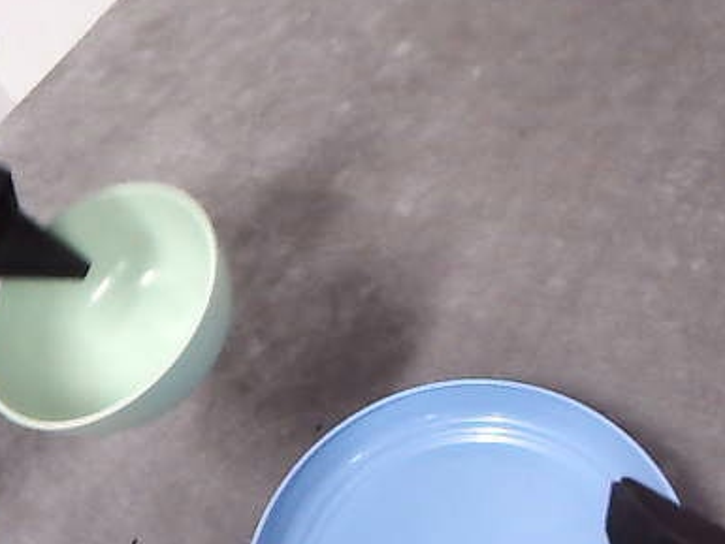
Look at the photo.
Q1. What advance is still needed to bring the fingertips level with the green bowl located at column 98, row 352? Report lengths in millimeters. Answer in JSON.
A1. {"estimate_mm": 314}

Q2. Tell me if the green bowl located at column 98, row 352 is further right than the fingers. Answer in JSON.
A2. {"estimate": false}

